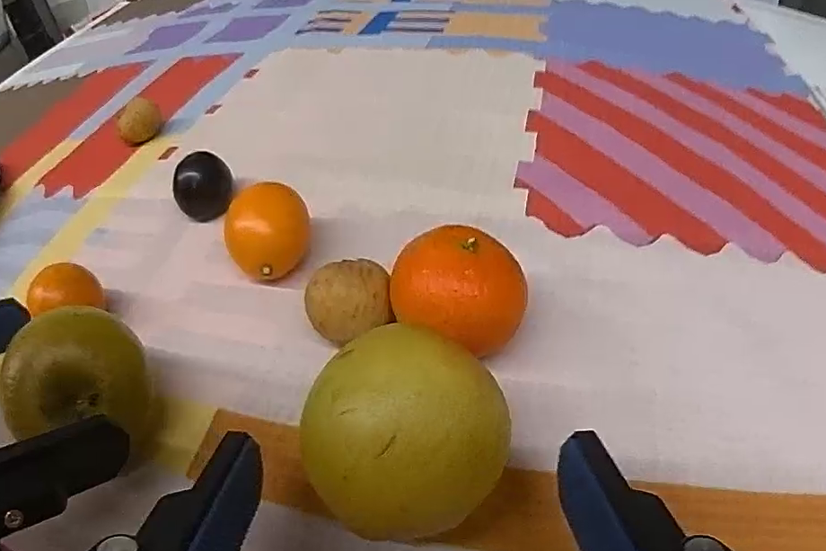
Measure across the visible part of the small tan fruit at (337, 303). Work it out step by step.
Actual size: about 2.8 cm
Edges: (308, 319), (390, 276)
Apparent size = sqrt((390 - 308)^2 + (319 - 276)^2) = 93 px
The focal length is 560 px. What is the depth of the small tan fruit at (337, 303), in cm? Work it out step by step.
Depth = focal length * actual size / apparent size = 560 * 2.8 / 93 = 16.9 cm
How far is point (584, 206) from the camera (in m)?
0.22
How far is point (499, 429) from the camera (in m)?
0.11
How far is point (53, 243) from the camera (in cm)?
23.1
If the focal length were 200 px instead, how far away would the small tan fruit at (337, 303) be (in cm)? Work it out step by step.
Depth = focal length * actual size / apparent size = 200 * 2.8 / 93 = 6.0 cm
